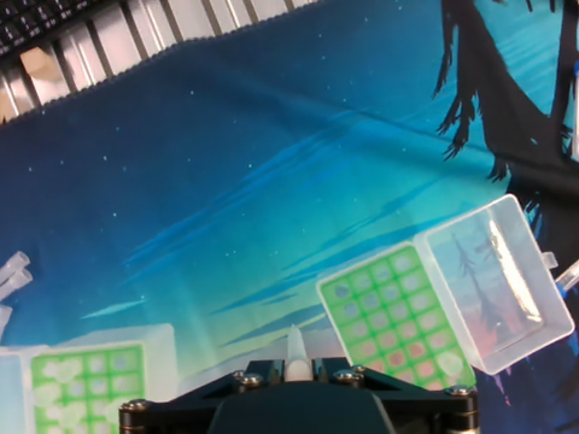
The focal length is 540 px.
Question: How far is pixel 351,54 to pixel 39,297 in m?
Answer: 0.407

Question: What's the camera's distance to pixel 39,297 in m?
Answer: 0.563

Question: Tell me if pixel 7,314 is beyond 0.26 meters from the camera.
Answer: yes

